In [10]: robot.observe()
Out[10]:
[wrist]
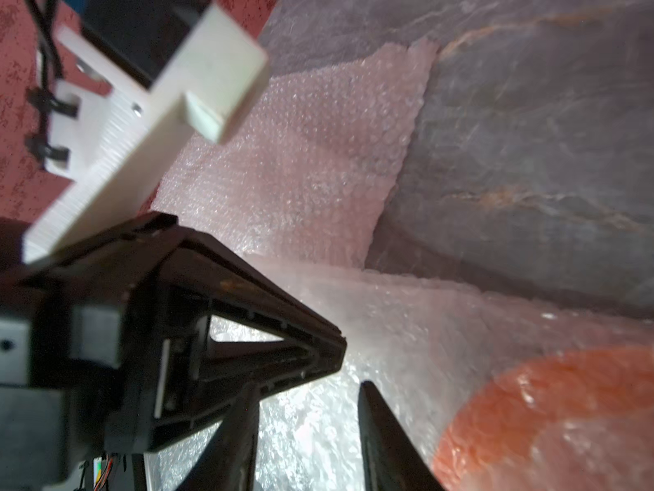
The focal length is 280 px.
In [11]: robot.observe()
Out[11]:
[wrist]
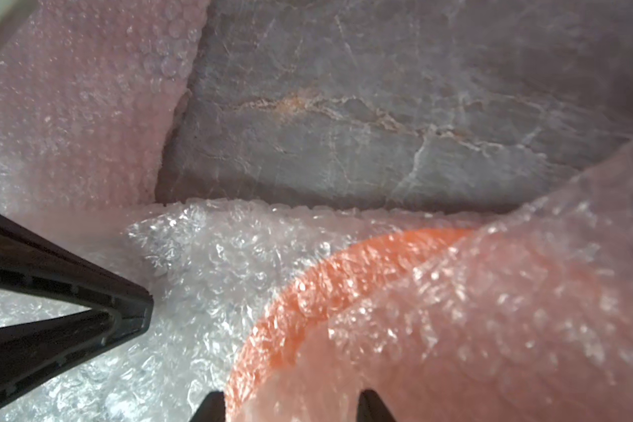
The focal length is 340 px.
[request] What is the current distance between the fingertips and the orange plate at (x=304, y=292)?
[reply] 3.8 cm.
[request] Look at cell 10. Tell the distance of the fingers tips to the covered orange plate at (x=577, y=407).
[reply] 9.7 cm.
